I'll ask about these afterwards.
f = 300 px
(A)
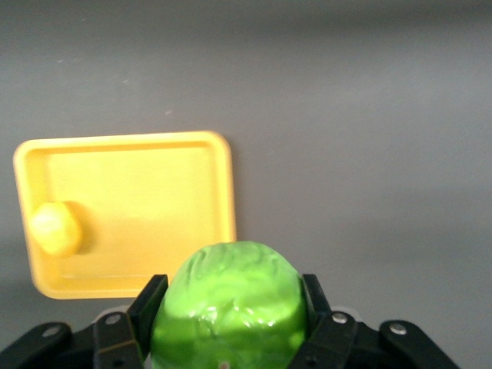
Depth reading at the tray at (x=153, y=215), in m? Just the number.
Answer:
0.495
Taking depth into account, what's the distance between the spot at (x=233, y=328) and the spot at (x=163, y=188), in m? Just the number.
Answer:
0.397
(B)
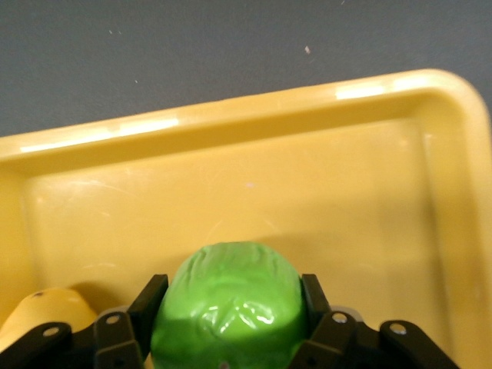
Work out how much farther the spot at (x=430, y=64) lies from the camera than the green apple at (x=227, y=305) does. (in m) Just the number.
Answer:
0.093
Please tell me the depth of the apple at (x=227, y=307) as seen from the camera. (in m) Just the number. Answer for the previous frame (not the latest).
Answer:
0.121
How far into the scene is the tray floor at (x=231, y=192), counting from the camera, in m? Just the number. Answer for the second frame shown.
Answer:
0.211
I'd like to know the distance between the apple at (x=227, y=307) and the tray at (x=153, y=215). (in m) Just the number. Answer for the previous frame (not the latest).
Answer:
0.403
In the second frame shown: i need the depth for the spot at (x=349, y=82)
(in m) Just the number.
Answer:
0.186
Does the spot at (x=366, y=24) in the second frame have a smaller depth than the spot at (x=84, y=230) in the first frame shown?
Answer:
yes
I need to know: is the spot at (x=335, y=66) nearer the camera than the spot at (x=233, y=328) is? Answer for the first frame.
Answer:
no
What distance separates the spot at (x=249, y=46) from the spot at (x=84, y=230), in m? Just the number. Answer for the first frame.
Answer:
0.407
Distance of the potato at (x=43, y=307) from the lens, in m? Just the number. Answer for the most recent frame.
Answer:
0.175
